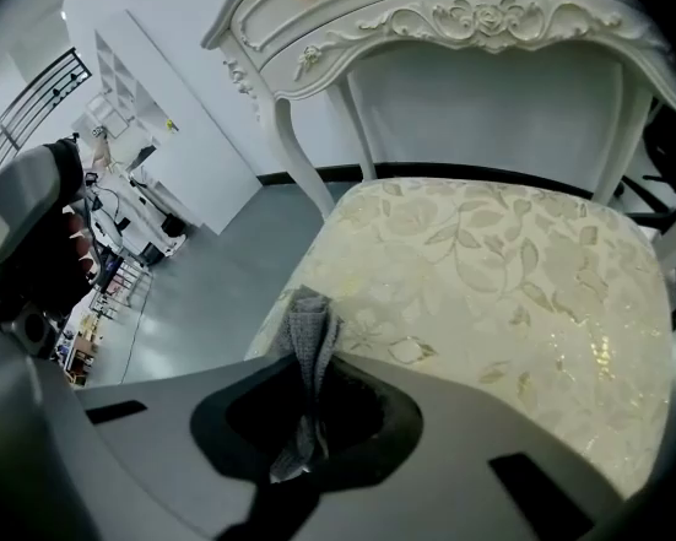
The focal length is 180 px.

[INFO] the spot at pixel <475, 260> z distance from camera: 104 mm
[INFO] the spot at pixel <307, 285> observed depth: 145 mm
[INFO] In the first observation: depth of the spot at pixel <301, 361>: 99 mm
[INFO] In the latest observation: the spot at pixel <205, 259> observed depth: 1193 mm
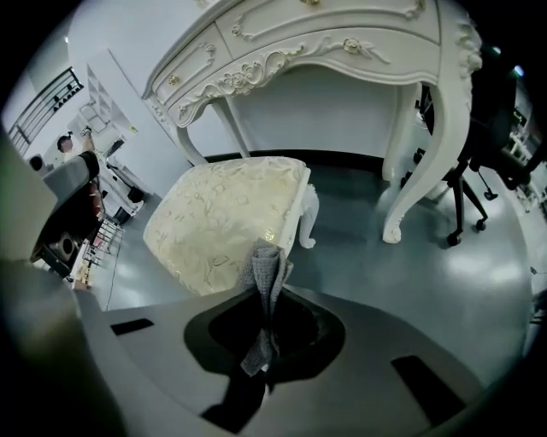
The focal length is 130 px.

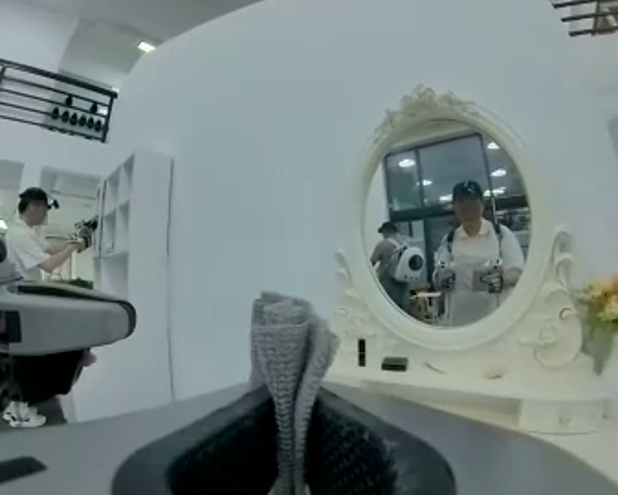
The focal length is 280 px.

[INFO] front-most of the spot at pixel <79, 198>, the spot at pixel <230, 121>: the spot at pixel <230, 121>
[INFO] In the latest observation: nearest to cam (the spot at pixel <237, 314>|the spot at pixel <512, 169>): the spot at pixel <512, 169>
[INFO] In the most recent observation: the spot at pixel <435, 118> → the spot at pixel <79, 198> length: 3713 mm
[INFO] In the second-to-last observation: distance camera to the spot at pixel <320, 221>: 584 mm
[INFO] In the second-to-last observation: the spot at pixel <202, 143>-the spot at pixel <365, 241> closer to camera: the spot at pixel <365, 241>
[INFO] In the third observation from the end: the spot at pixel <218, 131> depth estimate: 971 mm
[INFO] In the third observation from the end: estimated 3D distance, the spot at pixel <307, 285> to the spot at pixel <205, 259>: 1431 mm
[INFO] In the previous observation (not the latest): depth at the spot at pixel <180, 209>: 210 mm
